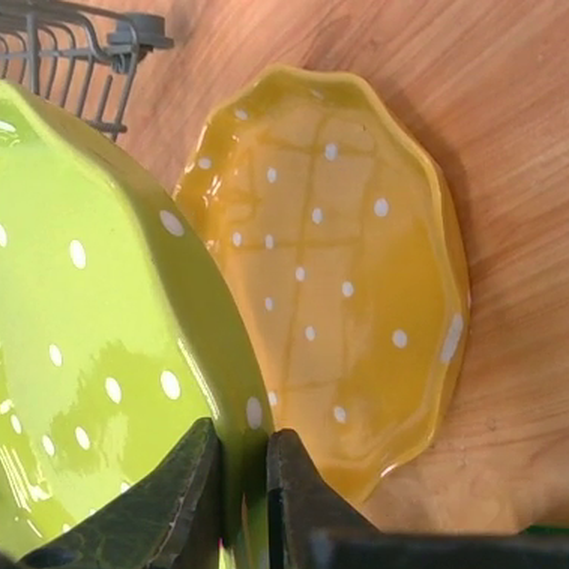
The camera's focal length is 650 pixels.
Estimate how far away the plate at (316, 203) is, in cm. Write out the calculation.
Real size ≈ 17.5 cm
Opposite edges: (260, 77), (425, 448)
Size in the image = √((425 − 260)² + (448 − 77)²) = 406 px
Distance from the camera = focal length × real size / size in the image = 650 × 17.5 / 406 = 28.0 cm
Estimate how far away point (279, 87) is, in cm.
28.2
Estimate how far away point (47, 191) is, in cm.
18.1
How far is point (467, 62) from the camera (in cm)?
23.2
